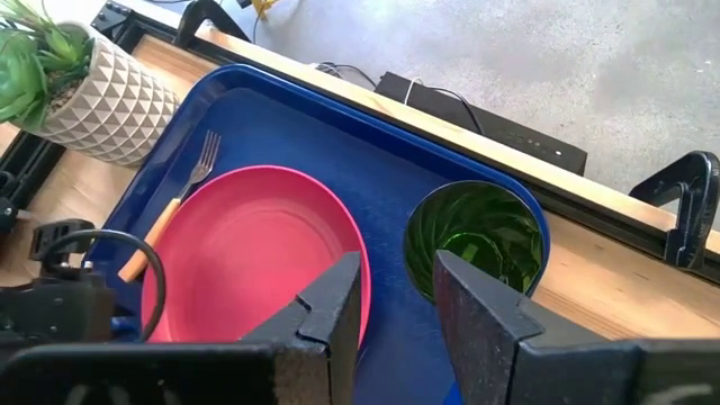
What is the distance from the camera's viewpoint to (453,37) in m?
1.381

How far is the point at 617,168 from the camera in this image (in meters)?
1.110

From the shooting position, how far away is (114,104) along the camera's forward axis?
0.394 metres

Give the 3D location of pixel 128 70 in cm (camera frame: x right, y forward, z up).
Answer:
(-26.9, 40.9, 15.1)

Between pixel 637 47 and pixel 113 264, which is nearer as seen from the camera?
pixel 113 264

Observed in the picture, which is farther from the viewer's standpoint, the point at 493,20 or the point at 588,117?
the point at 493,20

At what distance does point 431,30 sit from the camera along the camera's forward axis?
4.640 feet

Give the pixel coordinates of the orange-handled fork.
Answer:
(165, 218)

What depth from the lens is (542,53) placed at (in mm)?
1275

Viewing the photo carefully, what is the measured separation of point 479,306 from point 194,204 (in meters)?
0.386

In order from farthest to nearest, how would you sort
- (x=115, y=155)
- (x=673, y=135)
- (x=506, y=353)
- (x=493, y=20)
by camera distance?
(x=493, y=20), (x=673, y=135), (x=115, y=155), (x=506, y=353)

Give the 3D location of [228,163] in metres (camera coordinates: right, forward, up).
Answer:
(-0.168, 0.444, 0.049)

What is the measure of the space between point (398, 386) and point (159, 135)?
404mm

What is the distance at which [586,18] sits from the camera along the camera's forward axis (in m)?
1.267

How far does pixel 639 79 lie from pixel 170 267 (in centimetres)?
141.9

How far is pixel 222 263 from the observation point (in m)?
0.396

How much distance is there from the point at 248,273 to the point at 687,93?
55.13 inches

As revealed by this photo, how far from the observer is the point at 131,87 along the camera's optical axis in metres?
0.408
